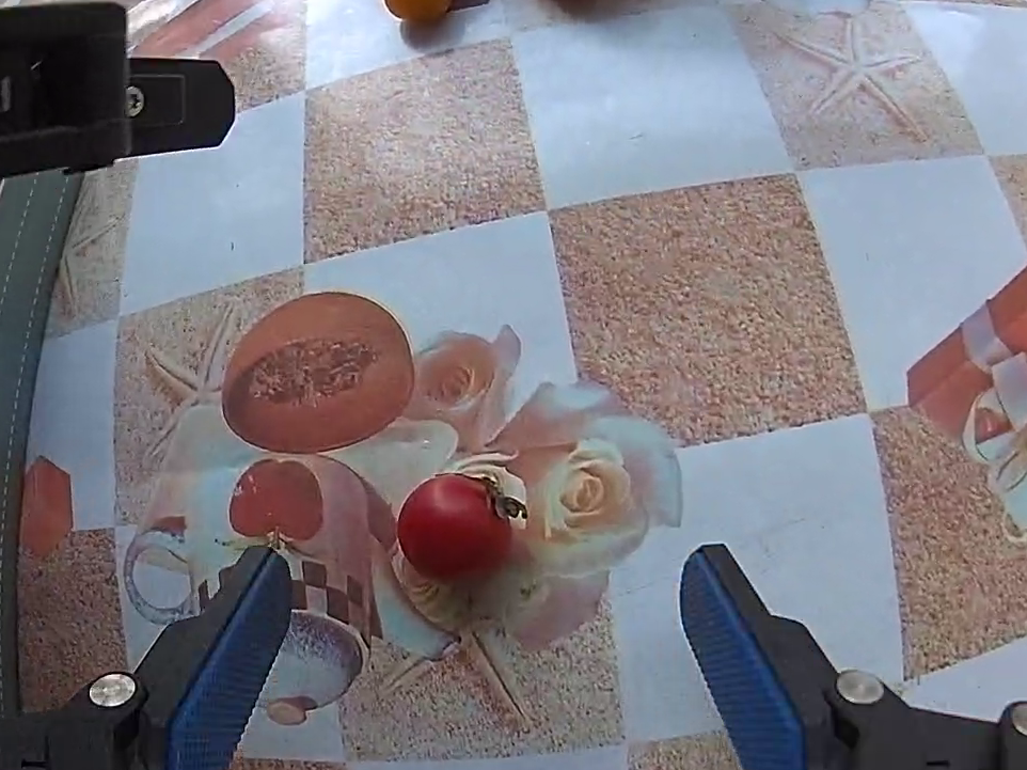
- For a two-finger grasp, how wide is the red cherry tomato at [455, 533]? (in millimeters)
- 22 millimeters.
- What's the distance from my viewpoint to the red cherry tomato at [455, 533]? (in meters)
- 0.125 meters.
